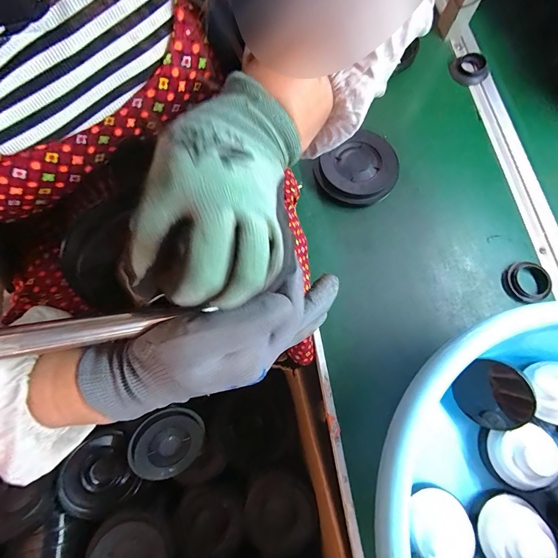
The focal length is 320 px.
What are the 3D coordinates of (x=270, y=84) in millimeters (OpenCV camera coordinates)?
(-5, -124, 203)

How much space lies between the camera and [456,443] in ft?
1.220

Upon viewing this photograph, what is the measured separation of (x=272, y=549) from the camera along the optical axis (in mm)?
503

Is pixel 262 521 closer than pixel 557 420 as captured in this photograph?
No

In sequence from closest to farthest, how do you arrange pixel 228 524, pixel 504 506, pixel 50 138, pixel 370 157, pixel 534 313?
pixel 50 138 < pixel 534 313 < pixel 504 506 < pixel 370 157 < pixel 228 524

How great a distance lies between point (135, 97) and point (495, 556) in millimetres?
518

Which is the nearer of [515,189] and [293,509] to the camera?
[515,189]

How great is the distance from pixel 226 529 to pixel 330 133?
1.952 feet

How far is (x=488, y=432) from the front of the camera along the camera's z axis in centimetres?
36.0

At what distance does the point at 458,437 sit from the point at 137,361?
369 millimetres

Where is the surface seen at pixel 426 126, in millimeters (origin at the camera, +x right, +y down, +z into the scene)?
(228, -237, 496)

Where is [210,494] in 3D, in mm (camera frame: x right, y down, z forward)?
(-115, 363, 539)

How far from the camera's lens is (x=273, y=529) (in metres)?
0.518

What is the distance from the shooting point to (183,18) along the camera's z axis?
202 millimetres

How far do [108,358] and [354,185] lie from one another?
36.9 cm

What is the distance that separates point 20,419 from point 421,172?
0.522 meters

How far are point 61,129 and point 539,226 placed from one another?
0.555m

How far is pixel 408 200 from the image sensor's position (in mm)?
464

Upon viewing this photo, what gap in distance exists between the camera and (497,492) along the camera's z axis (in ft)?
1.147

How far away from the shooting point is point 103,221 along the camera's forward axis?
221mm

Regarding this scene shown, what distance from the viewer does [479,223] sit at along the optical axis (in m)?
0.454

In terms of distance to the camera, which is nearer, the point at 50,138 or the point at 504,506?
the point at 50,138

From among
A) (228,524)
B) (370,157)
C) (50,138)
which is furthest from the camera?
(228,524)
